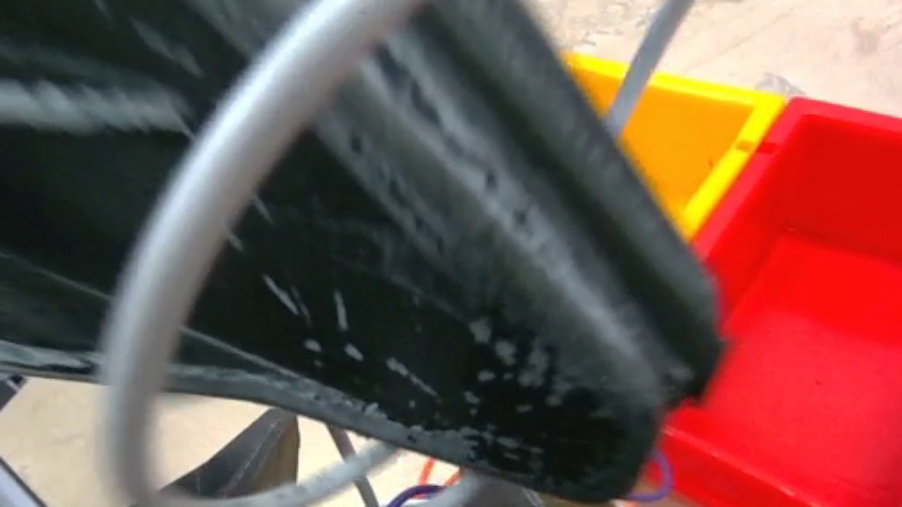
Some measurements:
[INFO] L/R of the yellow plastic bin at (693, 132) w.r.t. gripper: right
[INFO] the yellow plastic bin at (693, 132) distance from lens: 14.0 inches
[INFO] the red plastic bin at (808, 443) forward offset from the fingertips along the gripper's axis: 3.2 inches
[INFO] the red plastic bin at (808, 443) left or right of hand: right
